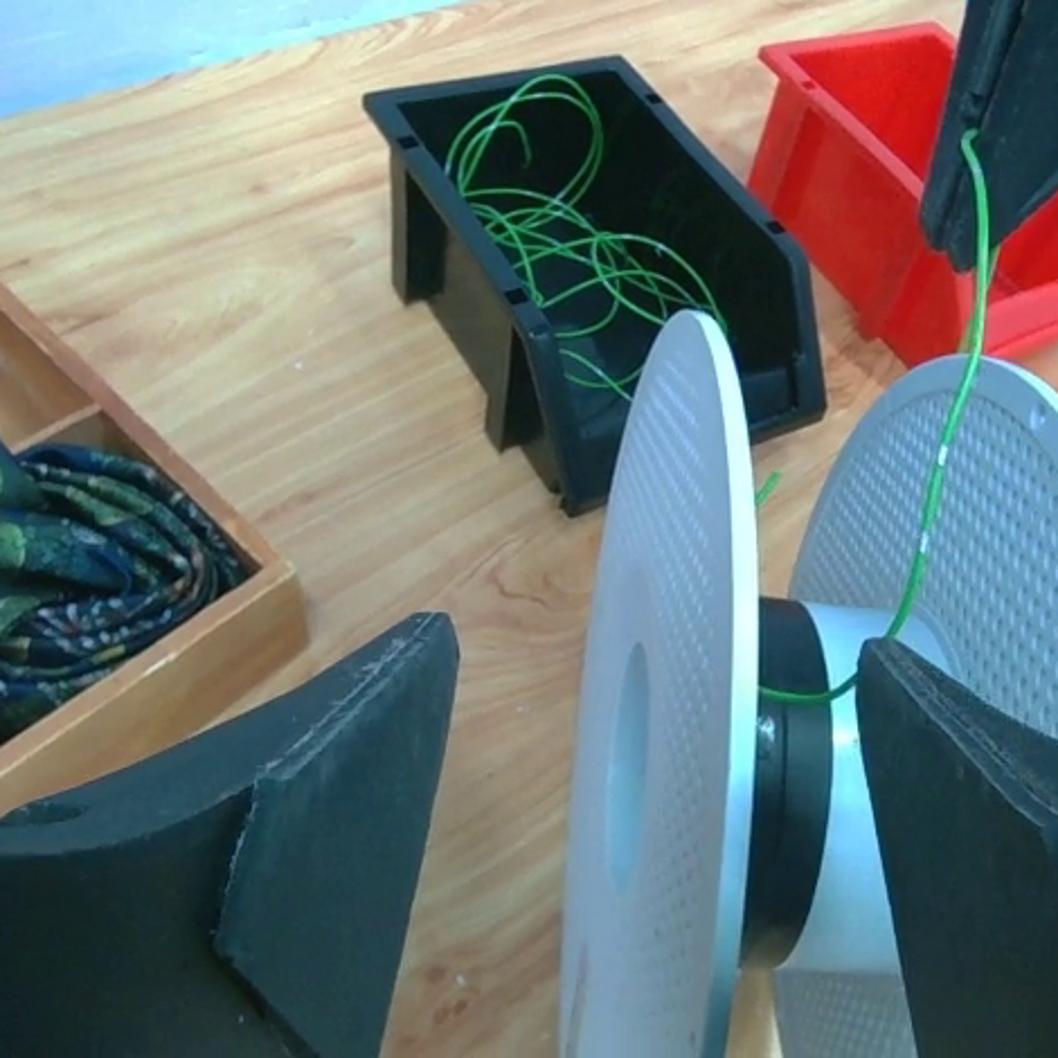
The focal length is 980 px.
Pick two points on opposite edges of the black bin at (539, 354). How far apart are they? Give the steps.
Real size ≈ 14.1 cm
Edges: (436, 319), (748, 195)
Size in the image = √((748 − 436)² + (319 − 195)²) = 336 px
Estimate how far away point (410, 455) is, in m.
0.38
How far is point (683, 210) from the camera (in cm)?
41.5
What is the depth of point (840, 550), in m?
0.24
